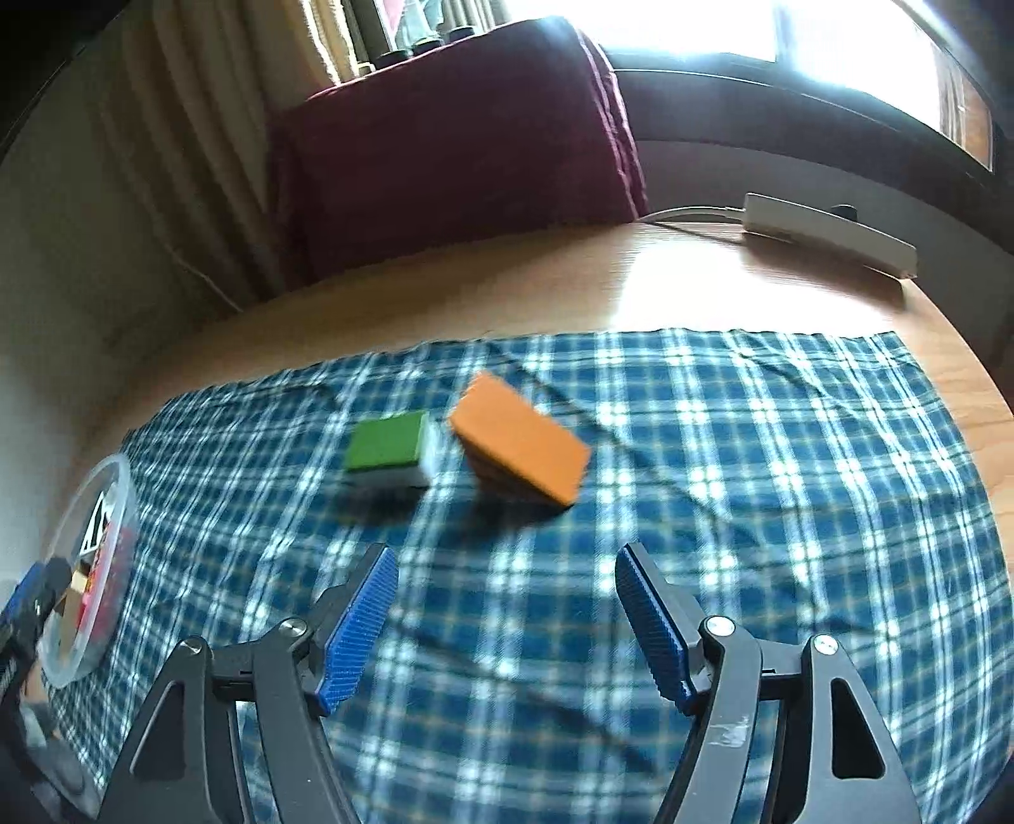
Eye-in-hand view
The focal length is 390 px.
Operator: Measure how far the plaid cloth near (797, 479) and the orange block near (508, 442) are from each other.
Robot: It's about 125 mm.
Operator: Judging by the image, how wide do you think the orange block is?
Robot: Approximately 35 mm.
Operator: How big is the orange block along its longest side?
Robot: Around 59 mm, longest side.
Operator: Let me know the depth of the plaid cloth.
Robot: Around 133 mm.
Operator: Tell me the distance from the camera to the orange block.
Robot: That's 146 mm.
